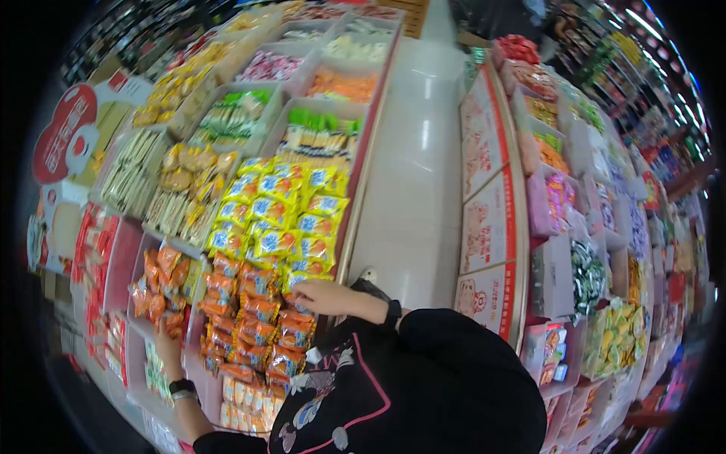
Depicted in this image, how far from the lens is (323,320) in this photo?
25.20 inches

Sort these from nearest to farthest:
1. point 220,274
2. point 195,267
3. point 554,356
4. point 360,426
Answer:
point 360,426 → point 220,274 → point 195,267 → point 554,356

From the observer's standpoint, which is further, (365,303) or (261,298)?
(261,298)

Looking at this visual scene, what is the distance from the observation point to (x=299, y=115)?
0.744 meters

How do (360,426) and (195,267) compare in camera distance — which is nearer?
(360,426)

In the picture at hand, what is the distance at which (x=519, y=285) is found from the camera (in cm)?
73.1

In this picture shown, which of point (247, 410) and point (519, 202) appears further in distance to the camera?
point (519, 202)

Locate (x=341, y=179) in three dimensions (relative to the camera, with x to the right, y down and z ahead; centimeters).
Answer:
(-7.2, -12.7, 58.1)

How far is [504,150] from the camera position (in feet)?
3.334

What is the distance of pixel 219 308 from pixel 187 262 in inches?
7.47

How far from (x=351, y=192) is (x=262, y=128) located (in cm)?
36.2

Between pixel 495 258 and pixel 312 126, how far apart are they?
97.9 centimetres

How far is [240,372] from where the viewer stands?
37.9 cm

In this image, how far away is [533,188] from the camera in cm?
76.9

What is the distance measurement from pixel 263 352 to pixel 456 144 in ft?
6.297

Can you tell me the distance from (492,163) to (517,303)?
0.794m

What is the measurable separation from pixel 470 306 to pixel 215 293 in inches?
44.90

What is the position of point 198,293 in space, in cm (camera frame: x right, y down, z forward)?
(-40.9, 15.4, 42.8)

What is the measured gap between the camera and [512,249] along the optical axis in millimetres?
861

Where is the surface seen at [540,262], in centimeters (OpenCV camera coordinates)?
(62.2, 12.3, 68.0)

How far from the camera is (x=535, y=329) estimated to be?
612 millimetres

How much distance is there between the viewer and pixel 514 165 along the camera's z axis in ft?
2.990

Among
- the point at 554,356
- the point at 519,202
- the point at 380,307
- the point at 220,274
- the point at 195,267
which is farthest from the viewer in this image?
the point at 519,202
